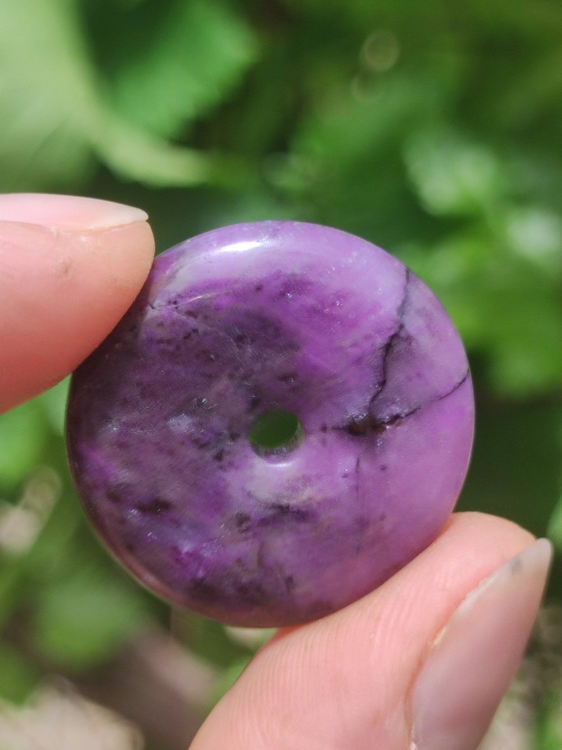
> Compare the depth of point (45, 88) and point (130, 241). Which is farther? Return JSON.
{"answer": "point (45, 88)"}
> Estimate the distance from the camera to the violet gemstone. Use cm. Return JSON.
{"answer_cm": 7.8}
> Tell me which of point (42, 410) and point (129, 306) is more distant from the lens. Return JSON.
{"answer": "point (42, 410)"}
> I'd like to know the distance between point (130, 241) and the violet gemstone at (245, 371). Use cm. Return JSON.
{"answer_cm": 1.4}
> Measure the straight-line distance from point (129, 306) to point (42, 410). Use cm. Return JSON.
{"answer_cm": 3.7}
